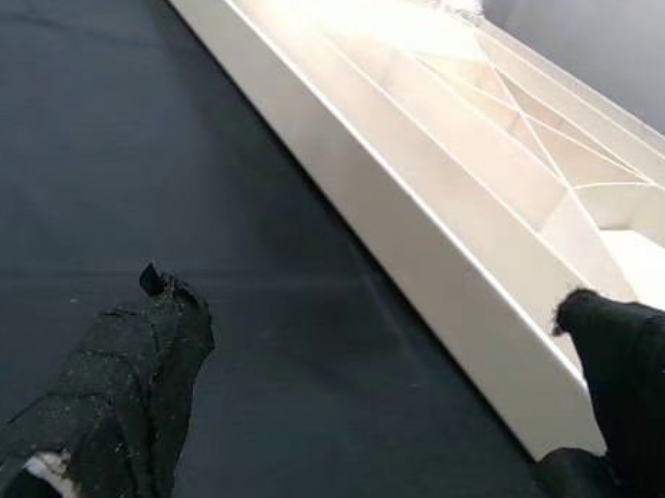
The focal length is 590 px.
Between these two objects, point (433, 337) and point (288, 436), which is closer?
point (288, 436)

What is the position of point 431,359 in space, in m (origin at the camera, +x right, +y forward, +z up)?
(0.035, 0.210, -0.039)

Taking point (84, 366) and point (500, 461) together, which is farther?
point (500, 461)

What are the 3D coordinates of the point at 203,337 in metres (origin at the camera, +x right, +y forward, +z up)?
(-0.021, 0.097, -0.014)

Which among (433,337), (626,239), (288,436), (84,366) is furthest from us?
(626,239)

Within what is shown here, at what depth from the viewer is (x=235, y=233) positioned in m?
0.225

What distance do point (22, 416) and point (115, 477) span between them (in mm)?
12

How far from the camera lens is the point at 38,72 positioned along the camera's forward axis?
0.265 meters

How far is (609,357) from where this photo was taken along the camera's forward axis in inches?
3.45

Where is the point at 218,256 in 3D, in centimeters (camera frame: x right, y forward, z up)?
(-4.1, 21.2, -0.3)

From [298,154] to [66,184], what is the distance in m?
0.106

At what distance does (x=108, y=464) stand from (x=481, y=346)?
0.514 ft

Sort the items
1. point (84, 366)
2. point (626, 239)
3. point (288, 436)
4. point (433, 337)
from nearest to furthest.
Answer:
point (84, 366)
point (288, 436)
point (433, 337)
point (626, 239)

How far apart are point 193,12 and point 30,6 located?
9.2cm

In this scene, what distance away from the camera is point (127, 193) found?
0.221 meters

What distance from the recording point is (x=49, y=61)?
10.82 inches

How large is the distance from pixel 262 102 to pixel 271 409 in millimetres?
181

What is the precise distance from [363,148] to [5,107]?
14.4 centimetres

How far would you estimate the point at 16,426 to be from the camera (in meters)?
0.063

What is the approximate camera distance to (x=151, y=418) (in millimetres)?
76

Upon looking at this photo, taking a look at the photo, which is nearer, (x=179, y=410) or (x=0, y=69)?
(x=179, y=410)

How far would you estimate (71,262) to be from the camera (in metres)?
0.186

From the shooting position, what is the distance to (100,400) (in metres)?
0.067
